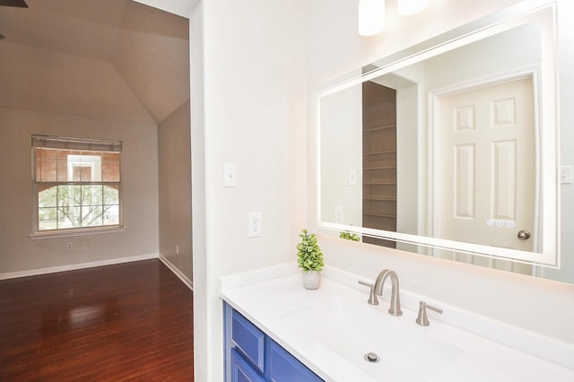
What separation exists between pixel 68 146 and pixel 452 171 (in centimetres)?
524

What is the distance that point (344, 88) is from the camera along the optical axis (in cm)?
143

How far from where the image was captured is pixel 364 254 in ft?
4.36

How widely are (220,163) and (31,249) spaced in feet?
14.8

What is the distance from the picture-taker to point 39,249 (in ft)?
13.6

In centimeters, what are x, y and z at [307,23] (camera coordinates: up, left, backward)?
(98, -12, -164)

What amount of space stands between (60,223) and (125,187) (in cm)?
104

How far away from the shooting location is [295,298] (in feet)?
4.11

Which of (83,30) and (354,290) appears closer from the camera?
(354,290)

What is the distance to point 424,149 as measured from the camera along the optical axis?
3.58ft

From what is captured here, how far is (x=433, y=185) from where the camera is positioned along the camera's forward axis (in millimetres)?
1062

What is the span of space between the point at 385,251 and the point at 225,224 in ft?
2.45

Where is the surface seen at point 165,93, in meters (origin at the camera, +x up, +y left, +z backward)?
(1.35, 1.68, -3.88)

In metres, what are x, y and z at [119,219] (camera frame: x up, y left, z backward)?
(-0.49, 2.88, -4.82)

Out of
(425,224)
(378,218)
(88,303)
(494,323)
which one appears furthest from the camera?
(88,303)

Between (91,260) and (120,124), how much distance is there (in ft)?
7.51

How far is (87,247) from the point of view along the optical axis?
4.50 metres

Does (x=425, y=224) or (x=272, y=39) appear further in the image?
(x=272, y=39)

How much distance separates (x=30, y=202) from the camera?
4.09 metres

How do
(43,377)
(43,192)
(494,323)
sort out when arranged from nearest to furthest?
(494,323)
(43,377)
(43,192)

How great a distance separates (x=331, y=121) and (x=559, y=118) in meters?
0.94

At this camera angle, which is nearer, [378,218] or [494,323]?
[494,323]

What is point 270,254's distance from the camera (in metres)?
1.51
